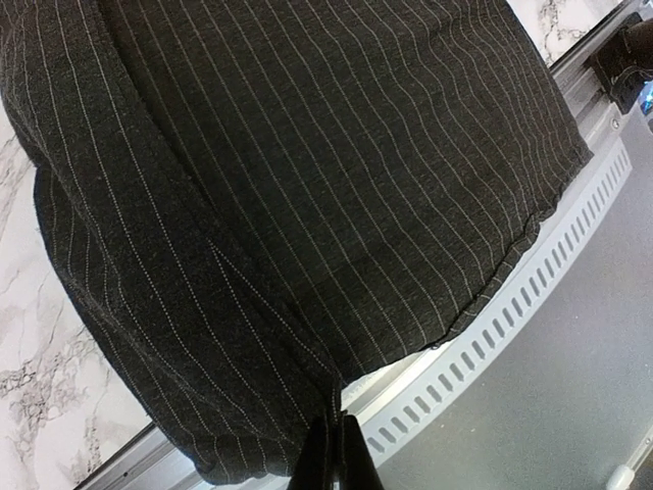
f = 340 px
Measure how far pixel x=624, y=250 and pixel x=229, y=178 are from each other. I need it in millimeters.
345 mm

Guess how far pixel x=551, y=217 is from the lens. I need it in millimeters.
222 mm

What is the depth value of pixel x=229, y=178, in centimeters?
17.1 cm

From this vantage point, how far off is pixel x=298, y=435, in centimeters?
14.5 cm

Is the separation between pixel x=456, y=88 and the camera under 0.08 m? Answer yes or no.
No

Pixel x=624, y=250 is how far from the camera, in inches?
9.8 in

